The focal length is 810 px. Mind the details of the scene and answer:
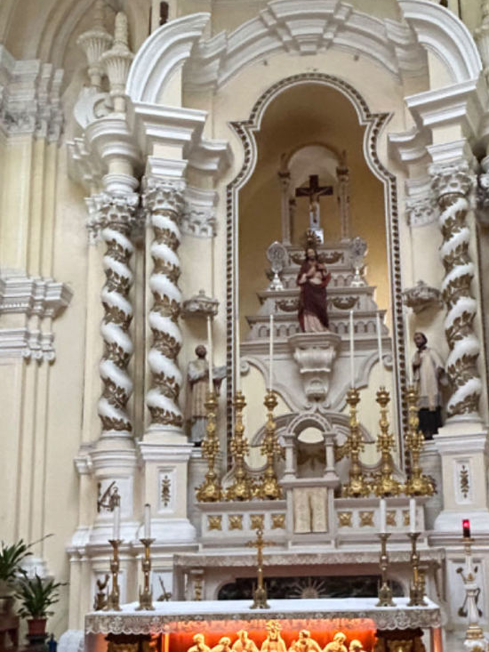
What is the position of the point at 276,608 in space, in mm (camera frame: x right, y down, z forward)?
(180, 1588, 4390)

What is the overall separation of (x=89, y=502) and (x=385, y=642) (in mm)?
5938

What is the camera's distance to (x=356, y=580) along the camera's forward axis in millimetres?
7983

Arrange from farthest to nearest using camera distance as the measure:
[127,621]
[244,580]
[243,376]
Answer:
1. [243,376]
2. [244,580]
3. [127,621]

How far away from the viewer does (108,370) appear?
9366 mm

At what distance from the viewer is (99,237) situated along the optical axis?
34.4ft

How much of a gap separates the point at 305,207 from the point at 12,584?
19.6ft

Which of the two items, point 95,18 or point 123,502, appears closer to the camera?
point 123,502

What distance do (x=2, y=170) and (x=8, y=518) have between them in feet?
14.3

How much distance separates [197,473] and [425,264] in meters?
3.72

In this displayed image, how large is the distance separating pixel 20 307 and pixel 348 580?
17.1 ft

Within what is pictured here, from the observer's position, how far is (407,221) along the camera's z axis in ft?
32.9

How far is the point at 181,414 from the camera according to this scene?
9273 mm

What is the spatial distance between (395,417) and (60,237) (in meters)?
4.93

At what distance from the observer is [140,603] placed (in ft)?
14.7

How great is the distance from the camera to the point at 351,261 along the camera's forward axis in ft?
33.6

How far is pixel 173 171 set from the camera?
991 centimetres

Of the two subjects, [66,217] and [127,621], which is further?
[66,217]

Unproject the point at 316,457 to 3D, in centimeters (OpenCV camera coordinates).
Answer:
(82, 149, 897)

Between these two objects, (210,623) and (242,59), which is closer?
(210,623)

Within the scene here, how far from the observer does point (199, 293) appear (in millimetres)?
9951

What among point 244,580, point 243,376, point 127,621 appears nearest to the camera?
point 127,621

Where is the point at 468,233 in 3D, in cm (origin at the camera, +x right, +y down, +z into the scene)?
(254, -104, 915)
